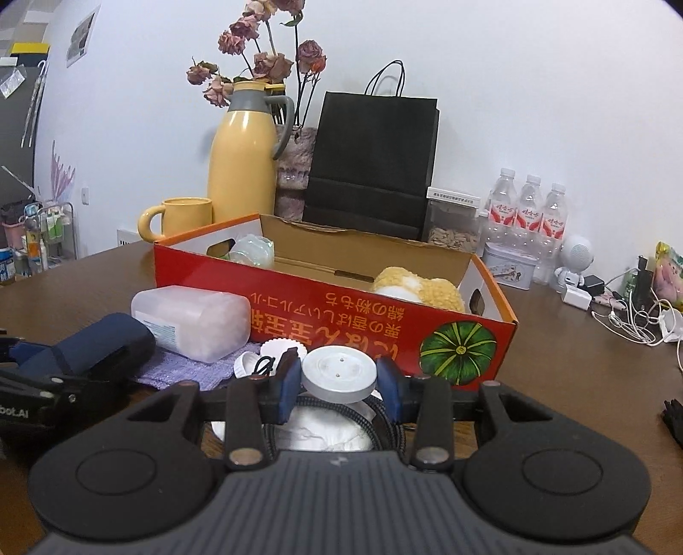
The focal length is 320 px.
Operator: What's the as-the-crow-flies distance from the surface at x=412, y=89 to the surface at x=262, y=66, in cm? Just the number.
Robot: 34.2
Operator: What's the as-the-crow-flies distance from the surface at x=261, y=67 to the surface at x=549, y=296, in cm? Just the number.
Robot: 73.5
Operator: What's the as-the-crow-flies distance from the surface at x=471, y=34 to the surface at x=575, y=157, in cm? Just the number.
Robot: 37.7
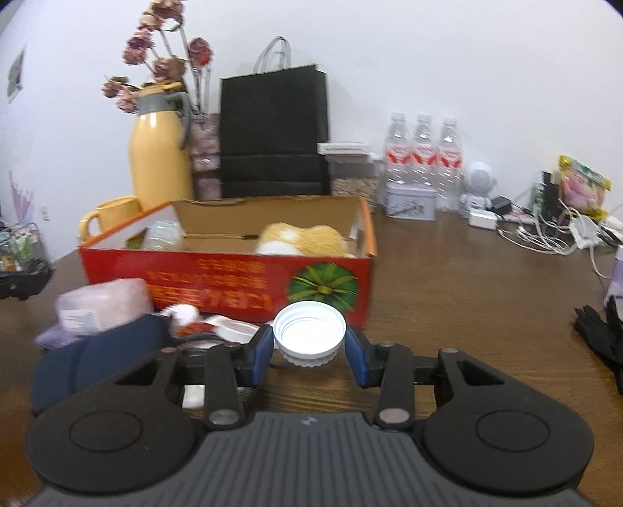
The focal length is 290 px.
Operator: What's the as-the-crow-flies distance from the surface at x=465, y=57 to the surface at x=518, y=397, in cm? Just the number.
Robot: 76.5
Operator: What's the as-the-crow-flies distance from the surface at x=288, y=185 to the surface at x=166, y=263, in cm? Just the number.
Robot: 42.8
Operator: What's the as-the-crow-flies distance from the surface at x=253, y=308 to the surface at x=337, y=88, in cm? Just the number.
Robot: 60.0
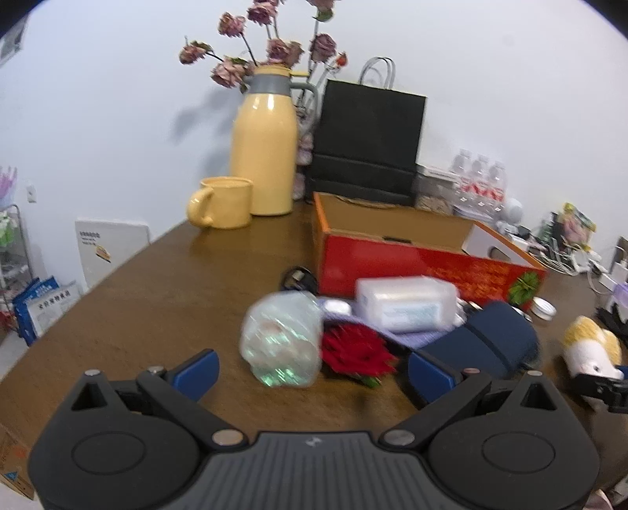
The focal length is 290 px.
Operator: What's the as-the-crow-flies distance from the surface at x=113, y=82 to the surface at x=205, y=75, in cm? Just the number.
Robot: 39.3
Operator: What's the as-the-crow-flies distance from the surface at x=370, y=396 to the surface at x=515, y=210, in cm? Just the number.
Robot: 80.7
Operator: What's the as-the-crow-flies distance from the surface at x=335, y=230 to the surface at x=424, y=68, in cm? Just the number.
Robot: 58.5
